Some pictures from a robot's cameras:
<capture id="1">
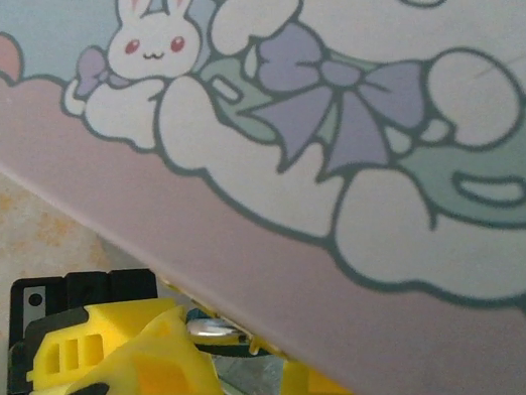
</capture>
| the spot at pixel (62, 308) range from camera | 19.2 centimeters |
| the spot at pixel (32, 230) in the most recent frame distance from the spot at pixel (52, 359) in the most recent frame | 54.8 centimeters |
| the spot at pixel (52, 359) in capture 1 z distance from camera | 14.5 centimeters |
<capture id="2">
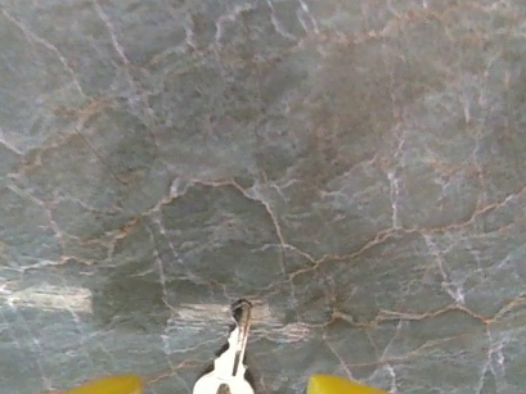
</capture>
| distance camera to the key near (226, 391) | 11.2 centimeters |
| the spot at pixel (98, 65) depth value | 9.0 centimeters |
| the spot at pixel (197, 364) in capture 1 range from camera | 7.1 centimeters |
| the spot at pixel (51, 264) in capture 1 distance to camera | 63.5 centimeters |
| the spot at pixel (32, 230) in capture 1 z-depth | 61.2 centimeters |
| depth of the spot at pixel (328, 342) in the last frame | 11.1 centimeters |
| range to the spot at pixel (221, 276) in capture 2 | 10.4 centimeters |
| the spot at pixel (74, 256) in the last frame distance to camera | 10.1 centimeters |
